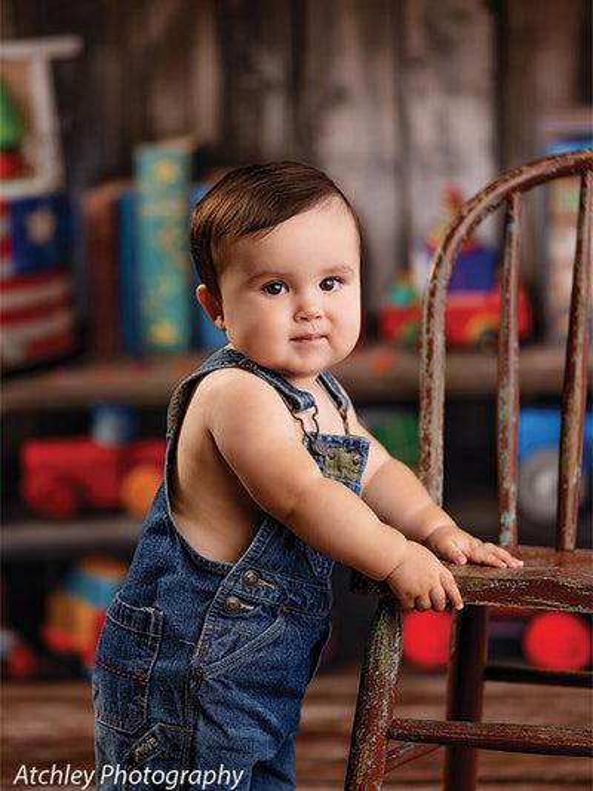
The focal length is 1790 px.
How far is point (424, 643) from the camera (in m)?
2.245
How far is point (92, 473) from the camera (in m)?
2.212
